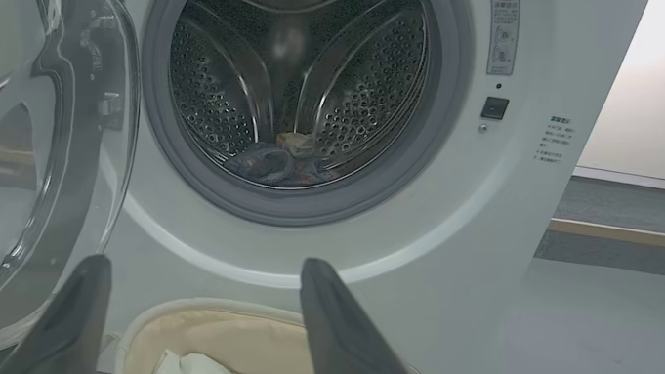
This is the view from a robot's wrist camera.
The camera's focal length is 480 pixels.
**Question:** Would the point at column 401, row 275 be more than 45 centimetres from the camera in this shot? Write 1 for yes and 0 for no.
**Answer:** 1

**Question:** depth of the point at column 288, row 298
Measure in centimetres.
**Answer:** Roughly 61.9 centimetres from the viewpoint.

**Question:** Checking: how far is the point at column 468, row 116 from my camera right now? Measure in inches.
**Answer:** The camera is 22.0 inches from the point at column 468, row 116.

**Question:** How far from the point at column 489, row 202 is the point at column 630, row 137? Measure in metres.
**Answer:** That's roughly 1.320 metres.

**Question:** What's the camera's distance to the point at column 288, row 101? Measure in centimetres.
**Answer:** Roughly 86.0 centimetres from the viewpoint.

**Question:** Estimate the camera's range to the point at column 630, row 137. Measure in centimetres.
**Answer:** Around 168.1 centimetres.

